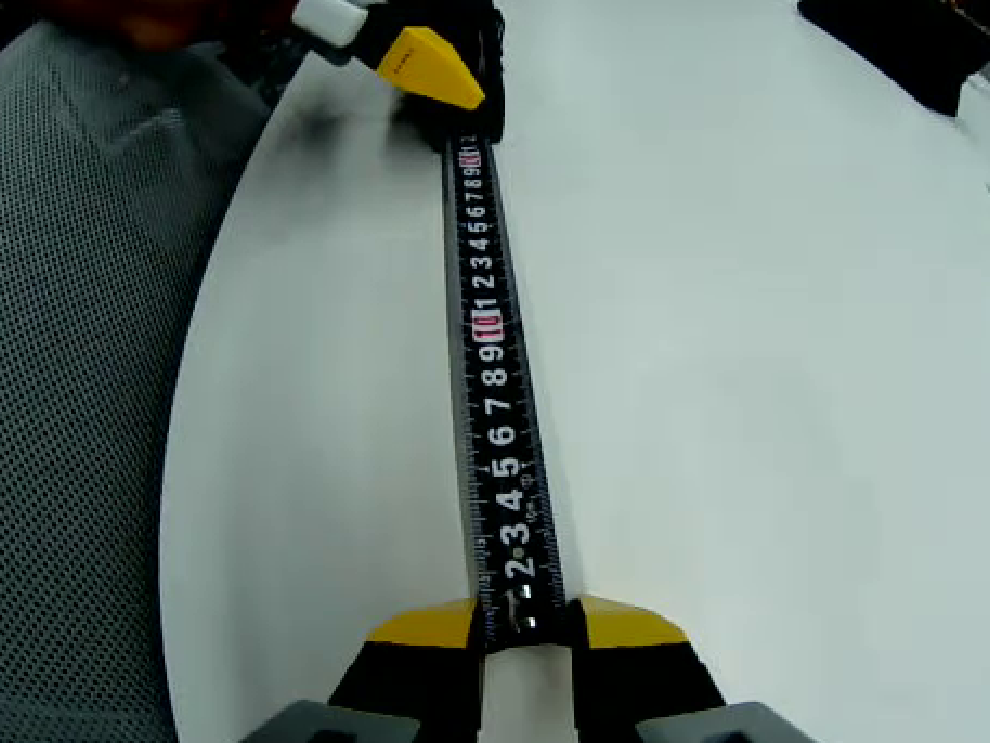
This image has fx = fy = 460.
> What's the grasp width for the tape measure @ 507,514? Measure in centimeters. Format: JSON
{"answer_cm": 2.4}
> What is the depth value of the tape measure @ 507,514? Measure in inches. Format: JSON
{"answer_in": 4.9}
